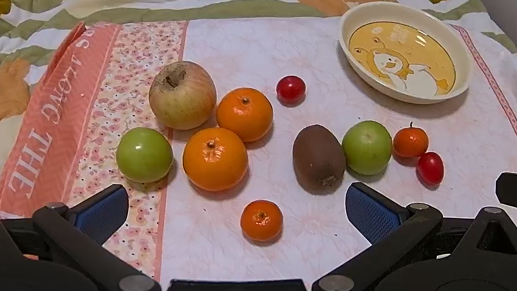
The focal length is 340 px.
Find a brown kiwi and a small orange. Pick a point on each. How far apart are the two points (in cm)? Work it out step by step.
Brown kiwi: pixel (319, 160), depth ≈ 30.9 cm
Small orange: pixel (213, 156), depth ≈ 30.5 cm
Offset across the image ≈ 9.9 cm
Depth offset = 30.9 − 30.5 = 0.4 cm
Distance = √(offset across the image² + depth offset²) = √(9.9² + 0.4²) = 9.9 cm
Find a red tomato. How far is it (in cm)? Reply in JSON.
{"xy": [430, 166], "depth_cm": 30.9}
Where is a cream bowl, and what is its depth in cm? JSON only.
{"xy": [369, 12], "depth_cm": 47.7}
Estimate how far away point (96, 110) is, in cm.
40.5
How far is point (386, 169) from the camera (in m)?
0.337
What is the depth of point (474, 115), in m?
0.373
